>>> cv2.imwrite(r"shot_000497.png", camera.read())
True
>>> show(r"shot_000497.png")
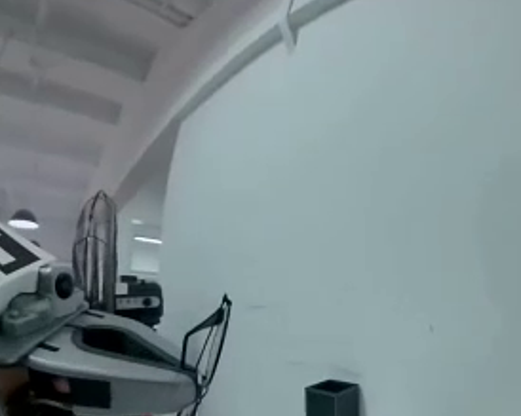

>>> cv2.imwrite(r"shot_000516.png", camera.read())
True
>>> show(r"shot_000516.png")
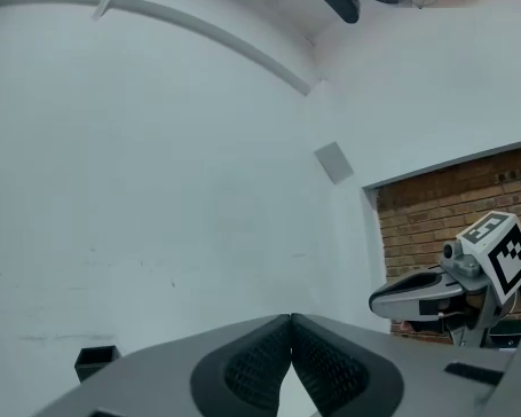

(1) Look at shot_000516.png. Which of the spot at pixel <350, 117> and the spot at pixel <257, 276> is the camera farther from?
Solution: the spot at pixel <350, 117>
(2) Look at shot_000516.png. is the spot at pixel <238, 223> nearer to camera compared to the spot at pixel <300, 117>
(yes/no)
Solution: yes
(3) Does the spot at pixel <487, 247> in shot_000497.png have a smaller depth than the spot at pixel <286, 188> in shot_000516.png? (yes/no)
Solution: yes
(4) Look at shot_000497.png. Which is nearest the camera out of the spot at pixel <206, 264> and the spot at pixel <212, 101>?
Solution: the spot at pixel <206, 264>
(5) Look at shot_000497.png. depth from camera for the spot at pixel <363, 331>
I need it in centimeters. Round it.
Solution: 58 cm
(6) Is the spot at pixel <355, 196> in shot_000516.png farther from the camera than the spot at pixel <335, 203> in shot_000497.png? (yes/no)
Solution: yes
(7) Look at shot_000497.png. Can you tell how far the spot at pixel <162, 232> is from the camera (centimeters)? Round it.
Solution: 184 cm
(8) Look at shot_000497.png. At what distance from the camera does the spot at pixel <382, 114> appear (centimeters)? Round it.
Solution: 72 cm
